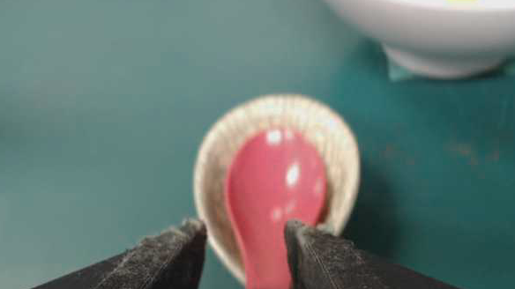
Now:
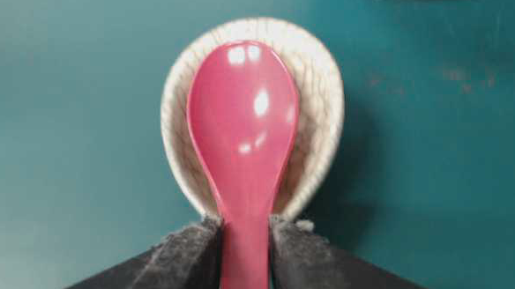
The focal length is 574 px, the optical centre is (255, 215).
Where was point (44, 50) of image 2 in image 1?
[90, 116]
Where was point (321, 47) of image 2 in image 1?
[340, 121]
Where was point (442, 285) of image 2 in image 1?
out of view
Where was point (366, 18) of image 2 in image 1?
[382, 96]
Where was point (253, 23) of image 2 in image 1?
[281, 102]
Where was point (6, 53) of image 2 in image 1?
[56, 118]
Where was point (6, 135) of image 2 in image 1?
[52, 190]
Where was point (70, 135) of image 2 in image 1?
[110, 192]
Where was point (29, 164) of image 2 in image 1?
[72, 217]
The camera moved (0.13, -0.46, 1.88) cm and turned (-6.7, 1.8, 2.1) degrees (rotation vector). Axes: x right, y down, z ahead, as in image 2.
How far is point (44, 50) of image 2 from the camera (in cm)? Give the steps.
In image 1: (90, 116)
Lens distortion: small
With the camera's turn undone = (90, 116) rotated by (6.7, -1.8, -2.1) degrees = (61, 51)
Disparity in x = 61 − 44 = 17 px
Pixels from centre = 61 − 255 = -194 px
Depth = (focal length × move right − pixels from centre × move ahead) ÷ disparity = (574 × 0.13 − (-194) × 1.88) ÷ 17 = (74.62 − (-364.72)) ÷ 17 = 439.34 ÷ 17 = 25.8 cm
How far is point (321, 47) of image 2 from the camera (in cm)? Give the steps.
In image 1: (340, 121)
Lens distortion: small
With the camera's turn undone = (340, 121) rotated by (6.7, -1.8, -2.1) degrees = (319, 48)
Disparity in x = 319 − 321 = -2 px, too small to triangulate
Estimated depth ≈ 20.1 cm
